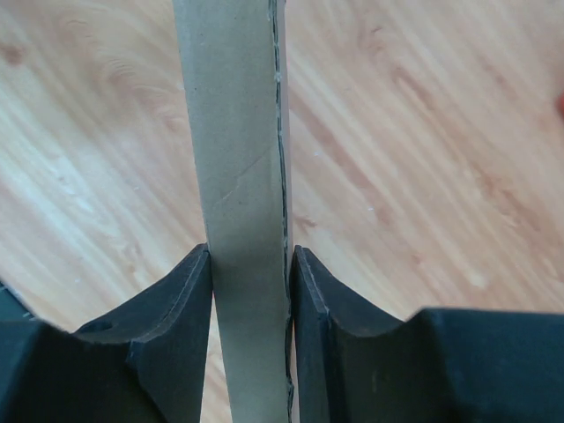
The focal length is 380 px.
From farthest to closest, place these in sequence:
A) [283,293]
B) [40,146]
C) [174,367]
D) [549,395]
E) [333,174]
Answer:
[333,174], [40,146], [283,293], [174,367], [549,395]

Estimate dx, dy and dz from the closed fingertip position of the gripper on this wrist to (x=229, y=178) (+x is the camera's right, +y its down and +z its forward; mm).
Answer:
(1, -28, -26)

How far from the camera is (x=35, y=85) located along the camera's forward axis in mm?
270

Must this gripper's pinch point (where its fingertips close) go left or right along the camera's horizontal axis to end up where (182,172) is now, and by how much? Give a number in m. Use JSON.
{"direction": "left", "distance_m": 0.061}

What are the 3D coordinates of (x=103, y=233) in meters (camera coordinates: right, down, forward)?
(-0.138, 0.017, 0.281)

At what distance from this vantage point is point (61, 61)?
27.5 centimetres

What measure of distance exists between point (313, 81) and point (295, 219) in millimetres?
120

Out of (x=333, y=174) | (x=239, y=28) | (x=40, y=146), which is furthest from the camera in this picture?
(x=333, y=174)

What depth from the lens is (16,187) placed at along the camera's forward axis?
0.868 feet

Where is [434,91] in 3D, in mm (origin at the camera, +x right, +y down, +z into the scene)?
(139, -111, 358)

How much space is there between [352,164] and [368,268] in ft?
0.30

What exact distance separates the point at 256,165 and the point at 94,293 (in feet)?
0.73

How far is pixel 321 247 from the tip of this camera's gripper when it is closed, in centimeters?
18.6

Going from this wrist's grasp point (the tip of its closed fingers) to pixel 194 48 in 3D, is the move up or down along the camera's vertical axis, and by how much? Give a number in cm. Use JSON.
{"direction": "up", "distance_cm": 6.4}

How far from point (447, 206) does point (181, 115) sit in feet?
0.82

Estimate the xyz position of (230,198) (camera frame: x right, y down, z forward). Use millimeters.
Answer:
(-17, -4, 124)

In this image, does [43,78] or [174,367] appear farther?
[43,78]

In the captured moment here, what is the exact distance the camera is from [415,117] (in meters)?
0.35

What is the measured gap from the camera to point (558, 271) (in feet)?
1.28

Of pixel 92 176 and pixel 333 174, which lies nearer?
pixel 92 176

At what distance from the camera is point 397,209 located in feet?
1.14

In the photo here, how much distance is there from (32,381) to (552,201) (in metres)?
0.46

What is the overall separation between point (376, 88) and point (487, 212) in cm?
15.8

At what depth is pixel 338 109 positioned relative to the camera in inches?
13.13

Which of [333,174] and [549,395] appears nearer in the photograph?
[549,395]

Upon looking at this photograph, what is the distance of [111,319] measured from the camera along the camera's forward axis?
7.4 cm

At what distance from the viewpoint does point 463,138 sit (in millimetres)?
366
